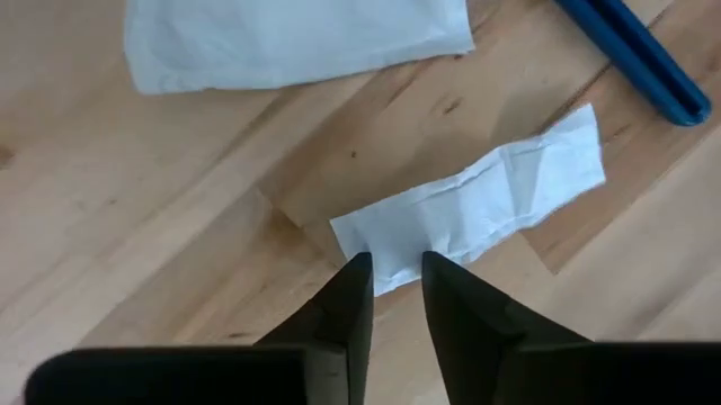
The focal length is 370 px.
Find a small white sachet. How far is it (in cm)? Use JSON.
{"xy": [484, 203], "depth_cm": 10.8}
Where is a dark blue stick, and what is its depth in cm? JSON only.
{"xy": [631, 56], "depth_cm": 10.6}
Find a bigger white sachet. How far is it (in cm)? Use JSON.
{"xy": [282, 41], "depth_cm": 9.4}
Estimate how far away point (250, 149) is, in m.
0.10
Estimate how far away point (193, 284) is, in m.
0.10
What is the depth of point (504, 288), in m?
0.12
